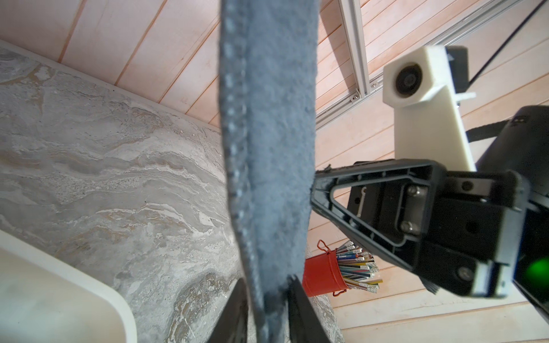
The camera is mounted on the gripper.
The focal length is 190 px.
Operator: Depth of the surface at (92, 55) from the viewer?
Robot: Roughly 277 millimeters.
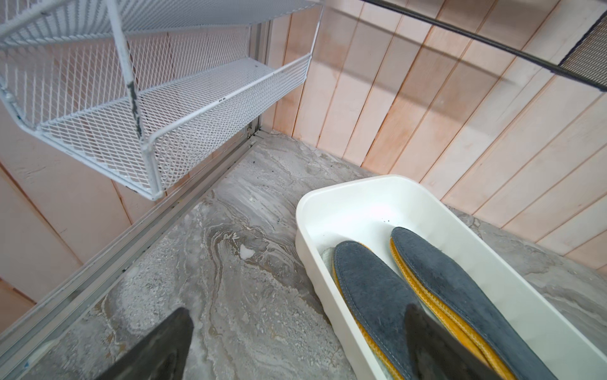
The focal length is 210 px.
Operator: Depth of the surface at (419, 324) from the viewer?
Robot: Roughly 83 millimeters.
